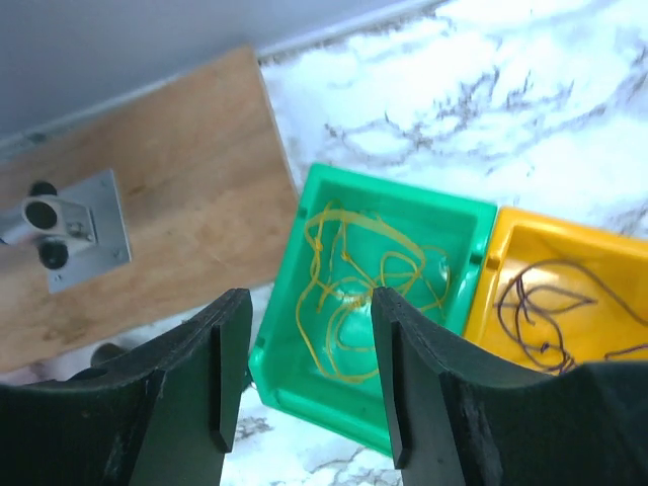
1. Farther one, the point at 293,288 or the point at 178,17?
the point at 178,17
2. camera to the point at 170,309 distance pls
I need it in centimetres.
approx. 35.7 cm
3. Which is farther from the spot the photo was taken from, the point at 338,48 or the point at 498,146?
the point at 338,48
